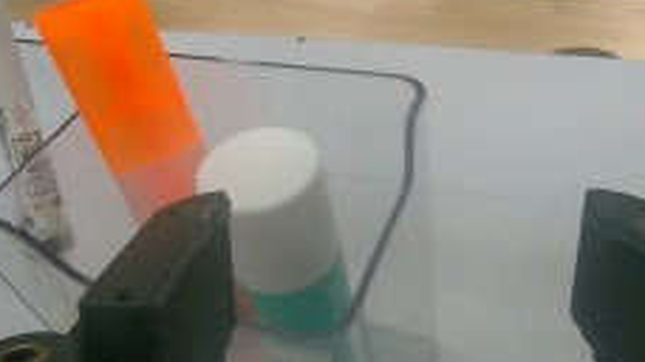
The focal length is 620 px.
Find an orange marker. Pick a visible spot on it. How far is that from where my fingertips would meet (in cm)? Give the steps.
Where the fingertips would meet: pixel (409, 276), depth ≈ 11.2 cm
Orange marker: pixel (97, 29), depth ≈ 13.6 cm
Ahead = object depth − fingertip depth = 13.6 − 11.2 = 2.4 cm
Right of the fingertips ≈ -6.7 cm
Down from the fingertips ≈ -5.3 cm
Distance = √(ahead² + right² + down²) = √(2.4² + (-6.7)² + (-5.3)²) = 8.9 cm
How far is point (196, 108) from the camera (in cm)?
16.2
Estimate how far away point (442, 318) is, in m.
0.214
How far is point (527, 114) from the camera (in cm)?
28.3
